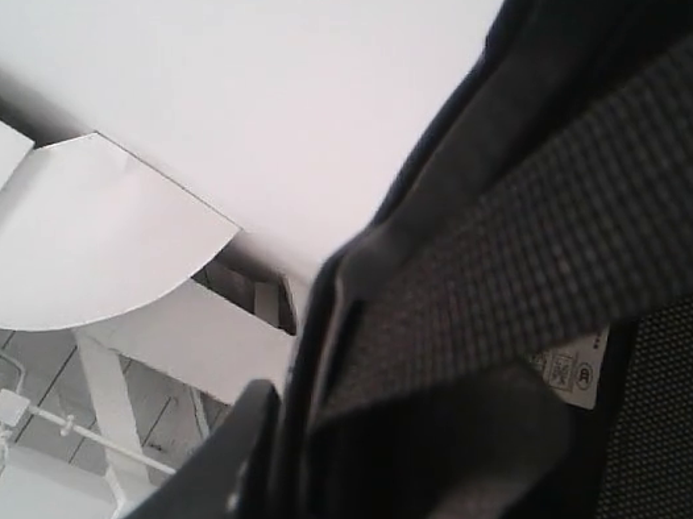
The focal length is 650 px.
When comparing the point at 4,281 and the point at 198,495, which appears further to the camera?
the point at 4,281

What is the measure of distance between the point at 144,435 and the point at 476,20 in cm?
238.5

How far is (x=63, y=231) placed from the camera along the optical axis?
1.807m

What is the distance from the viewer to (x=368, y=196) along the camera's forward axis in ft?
4.041

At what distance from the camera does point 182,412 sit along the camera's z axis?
2.722m

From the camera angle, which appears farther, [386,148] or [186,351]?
[186,351]

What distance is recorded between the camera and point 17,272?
1.755m

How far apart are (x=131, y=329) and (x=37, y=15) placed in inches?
45.17

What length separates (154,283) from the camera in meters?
1.891

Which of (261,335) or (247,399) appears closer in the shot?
(247,399)

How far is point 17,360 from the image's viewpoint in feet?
6.975

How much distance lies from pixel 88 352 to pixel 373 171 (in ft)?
4.547

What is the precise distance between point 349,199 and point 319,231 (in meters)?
0.325

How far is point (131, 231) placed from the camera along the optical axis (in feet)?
6.166

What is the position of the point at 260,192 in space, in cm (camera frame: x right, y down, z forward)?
(-20.9, -16.1, 157.1)

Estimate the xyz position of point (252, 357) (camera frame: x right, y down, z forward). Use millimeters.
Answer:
(-331, 345, 2291)

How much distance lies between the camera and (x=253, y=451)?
0.292 feet
